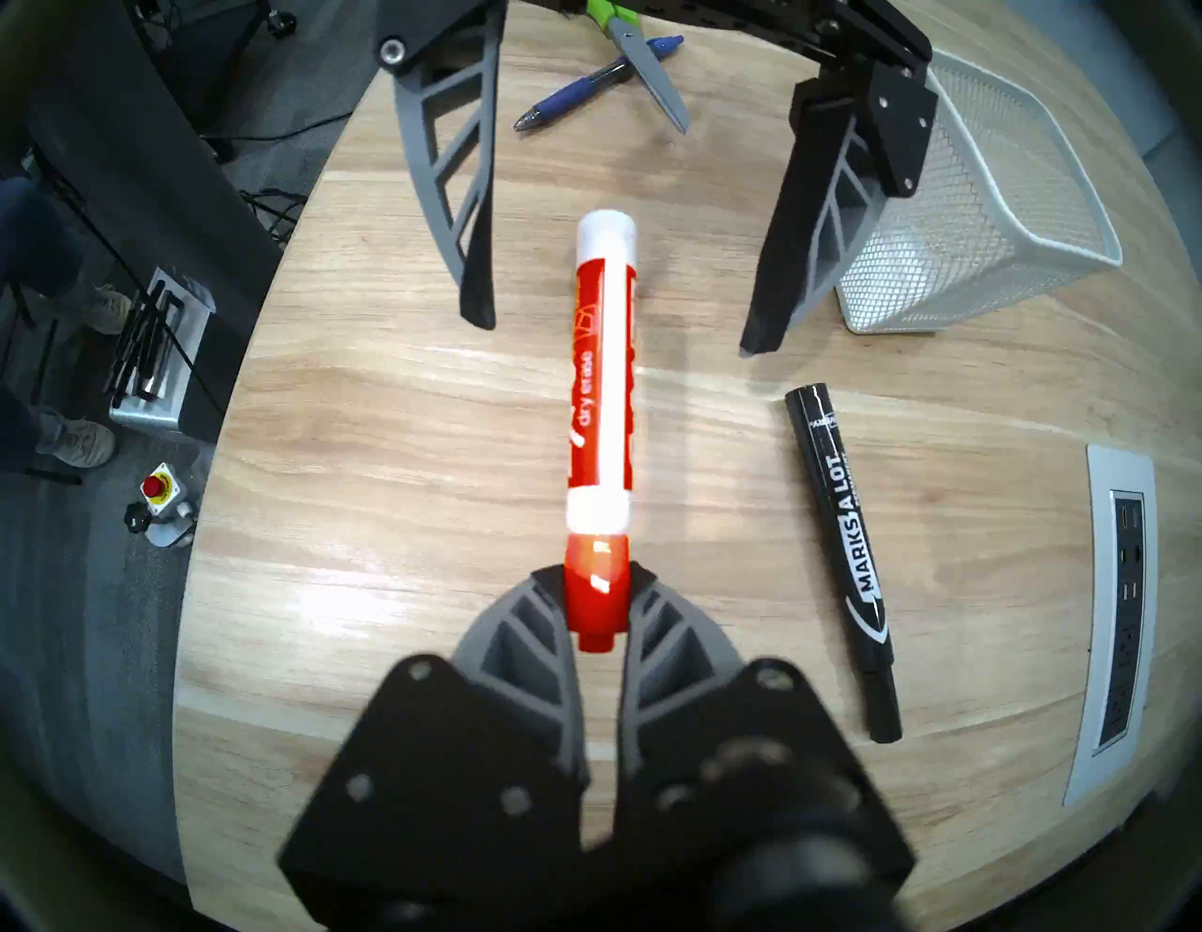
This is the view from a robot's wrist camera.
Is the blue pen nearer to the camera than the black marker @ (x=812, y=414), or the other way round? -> the black marker
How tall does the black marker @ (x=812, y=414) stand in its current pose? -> I'd say 1.9 cm.
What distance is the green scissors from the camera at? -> Maybe 24.2 cm.
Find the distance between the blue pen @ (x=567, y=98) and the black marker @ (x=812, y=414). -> 21.1 cm or so.
